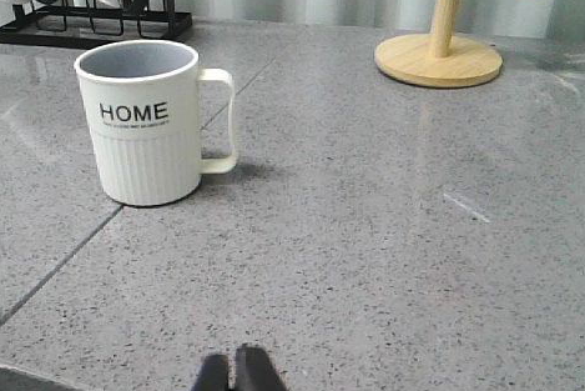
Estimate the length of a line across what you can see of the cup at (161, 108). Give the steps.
Real size ≈ 11.5 cm
Edges: (146, 41), (181, 196)
Size in pixels = √((181 - 146)² + (196 - 41)²) = 159 px
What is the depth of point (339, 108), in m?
0.572
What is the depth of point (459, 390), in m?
0.294
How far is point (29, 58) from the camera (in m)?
0.721
